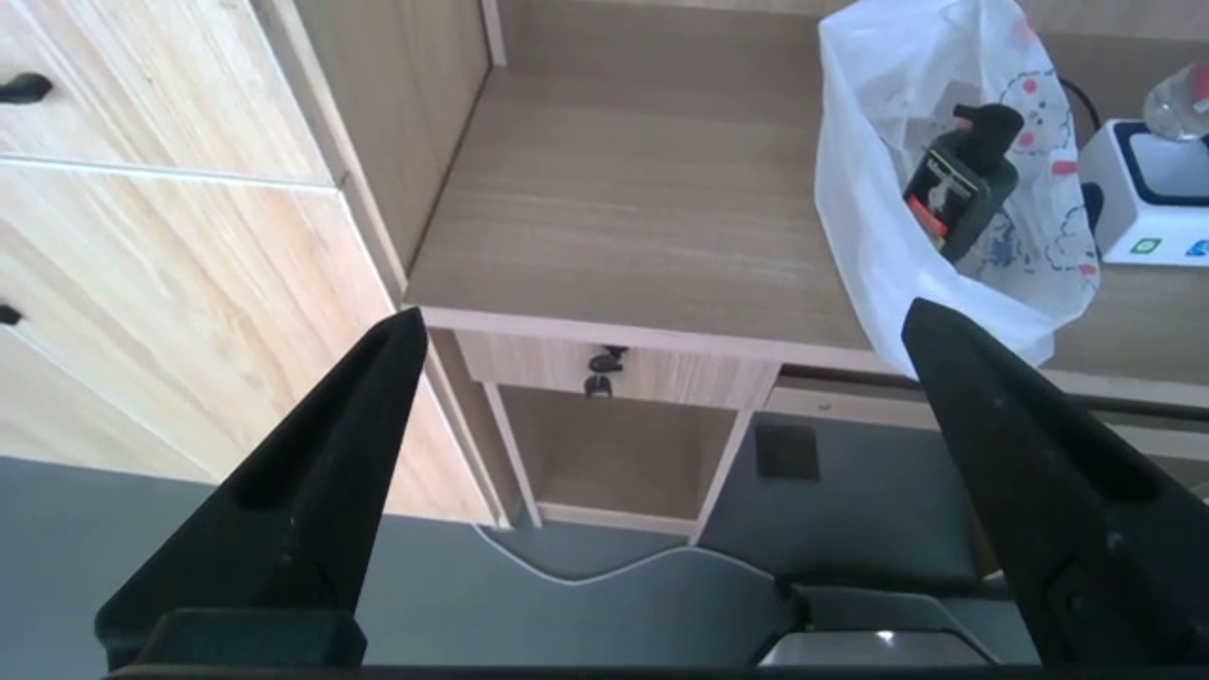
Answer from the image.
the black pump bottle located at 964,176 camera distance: 463 mm
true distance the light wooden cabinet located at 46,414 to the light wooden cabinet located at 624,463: 869 mm
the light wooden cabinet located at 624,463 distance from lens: 1076 mm
